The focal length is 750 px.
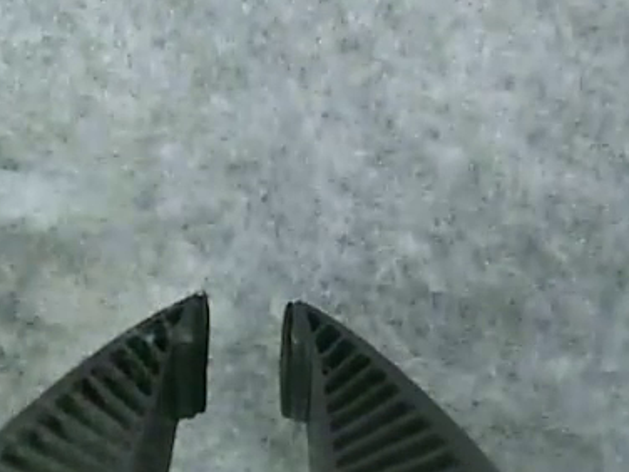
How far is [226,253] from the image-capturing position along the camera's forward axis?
0.489 feet

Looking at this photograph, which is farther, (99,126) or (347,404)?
(99,126)

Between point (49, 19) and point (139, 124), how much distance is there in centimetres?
2.9

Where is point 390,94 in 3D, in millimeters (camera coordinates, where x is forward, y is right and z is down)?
(151, 15, -28)

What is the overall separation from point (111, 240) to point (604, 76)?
10.3 centimetres

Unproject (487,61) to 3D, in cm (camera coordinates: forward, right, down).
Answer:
(15.1, 3.5, -3.5)

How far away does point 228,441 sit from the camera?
0.147 meters

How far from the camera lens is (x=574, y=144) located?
150mm

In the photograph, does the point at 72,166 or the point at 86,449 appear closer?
the point at 86,449

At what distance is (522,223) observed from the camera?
14.9 centimetres

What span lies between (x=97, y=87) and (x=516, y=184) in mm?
86

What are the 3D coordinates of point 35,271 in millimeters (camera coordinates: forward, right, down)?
(148, -55, 7)

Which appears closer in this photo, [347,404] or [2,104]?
[347,404]

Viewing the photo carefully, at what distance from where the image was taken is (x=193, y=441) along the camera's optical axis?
0.147 meters

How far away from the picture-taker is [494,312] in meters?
0.148

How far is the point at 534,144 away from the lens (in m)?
0.150

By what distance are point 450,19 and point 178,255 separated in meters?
0.072

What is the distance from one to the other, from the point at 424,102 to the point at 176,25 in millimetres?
53

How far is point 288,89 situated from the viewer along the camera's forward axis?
15.1cm

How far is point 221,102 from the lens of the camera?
151 mm

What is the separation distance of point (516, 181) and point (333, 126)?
37mm
